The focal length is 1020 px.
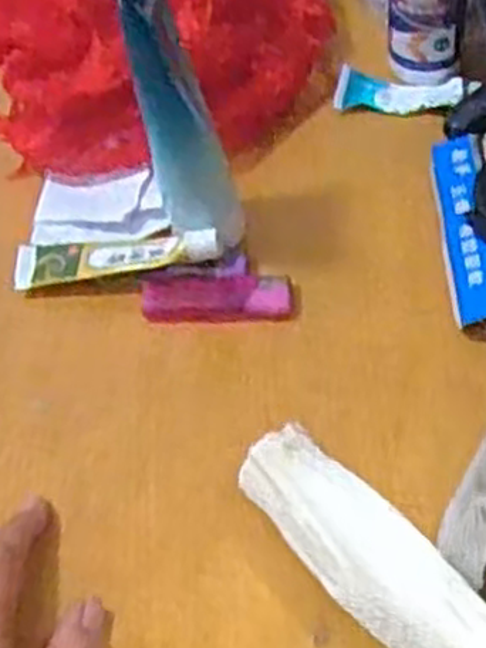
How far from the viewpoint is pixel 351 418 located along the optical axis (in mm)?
507

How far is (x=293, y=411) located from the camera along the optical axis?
1.692 ft

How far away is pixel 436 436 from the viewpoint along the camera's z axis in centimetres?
49.1

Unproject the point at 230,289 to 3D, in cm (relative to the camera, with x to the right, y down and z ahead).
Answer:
(-0.6, -1.9, 56.3)

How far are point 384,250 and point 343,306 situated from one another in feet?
0.151

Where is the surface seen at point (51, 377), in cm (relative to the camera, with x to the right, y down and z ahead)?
(-10.0, 2.8, 54.6)

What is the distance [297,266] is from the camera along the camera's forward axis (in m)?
0.575

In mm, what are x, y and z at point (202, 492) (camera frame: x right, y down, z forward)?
(-20, 82, 492)

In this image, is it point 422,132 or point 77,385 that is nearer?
point 77,385

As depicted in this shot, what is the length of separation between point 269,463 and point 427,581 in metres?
0.093

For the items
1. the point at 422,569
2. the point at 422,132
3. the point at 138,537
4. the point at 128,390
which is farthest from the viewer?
the point at 422,132

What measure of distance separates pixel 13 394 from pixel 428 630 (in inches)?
9.89

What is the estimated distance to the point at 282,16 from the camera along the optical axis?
656mm

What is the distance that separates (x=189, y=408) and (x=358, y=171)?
0.639 feet

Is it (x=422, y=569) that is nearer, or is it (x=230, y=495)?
(x=422, y=569)

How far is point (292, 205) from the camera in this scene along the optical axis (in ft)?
1.999

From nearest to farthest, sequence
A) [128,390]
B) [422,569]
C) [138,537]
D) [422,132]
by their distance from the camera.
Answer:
[422,569], [138,537], [128,390], [422,132]

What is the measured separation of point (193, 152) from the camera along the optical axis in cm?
53.2

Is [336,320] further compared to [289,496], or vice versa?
[336,320]

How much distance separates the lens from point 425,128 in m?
0.631

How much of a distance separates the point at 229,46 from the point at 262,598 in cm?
34.1

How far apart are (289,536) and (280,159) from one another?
0.264 meters

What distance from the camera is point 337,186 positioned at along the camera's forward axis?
0.616 meters
